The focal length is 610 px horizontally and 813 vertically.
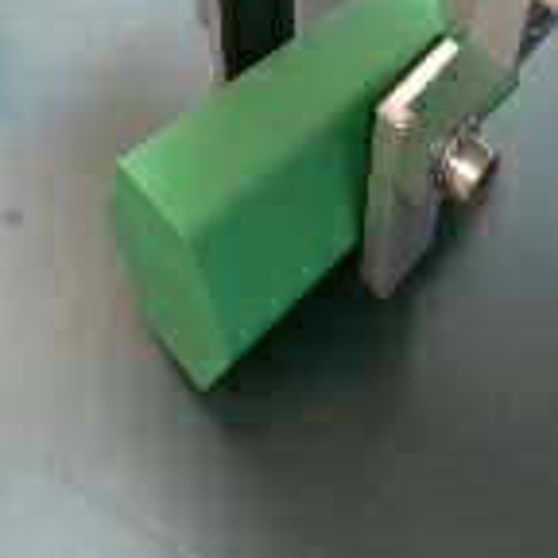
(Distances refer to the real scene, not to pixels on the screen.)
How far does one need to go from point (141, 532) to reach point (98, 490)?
1.2cm

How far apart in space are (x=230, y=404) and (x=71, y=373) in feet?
0.124

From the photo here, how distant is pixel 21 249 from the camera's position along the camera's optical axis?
0.526 ft

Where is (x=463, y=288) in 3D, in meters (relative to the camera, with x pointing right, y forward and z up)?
(0.047, 0.154, -0.002)

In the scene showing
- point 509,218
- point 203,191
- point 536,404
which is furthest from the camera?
point 509,218

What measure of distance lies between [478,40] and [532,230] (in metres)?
0.069

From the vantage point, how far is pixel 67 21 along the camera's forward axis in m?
0.212

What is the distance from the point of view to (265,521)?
0.124 meters

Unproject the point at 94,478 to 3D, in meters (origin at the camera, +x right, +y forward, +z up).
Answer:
(-0.039, 0.129, -0.032)

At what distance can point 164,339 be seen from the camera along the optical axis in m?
0.141

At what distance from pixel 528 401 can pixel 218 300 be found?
2.92 inches

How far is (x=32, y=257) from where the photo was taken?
6.26 inches

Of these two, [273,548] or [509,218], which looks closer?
[273,548]

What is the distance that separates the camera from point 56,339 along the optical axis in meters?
0.147

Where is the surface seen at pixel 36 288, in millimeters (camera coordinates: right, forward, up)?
(-61, 154, -2)

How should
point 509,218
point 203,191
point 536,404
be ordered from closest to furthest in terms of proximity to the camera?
point 203,191, point 536,404, point 509,218

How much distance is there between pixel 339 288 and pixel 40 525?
0.261 ft

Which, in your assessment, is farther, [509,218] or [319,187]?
[509,218]

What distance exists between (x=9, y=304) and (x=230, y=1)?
0.078m

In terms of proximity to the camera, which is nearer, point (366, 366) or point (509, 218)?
point (366, 366)

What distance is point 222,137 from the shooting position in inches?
4.88

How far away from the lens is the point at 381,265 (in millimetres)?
140

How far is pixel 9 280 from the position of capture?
0.510ft
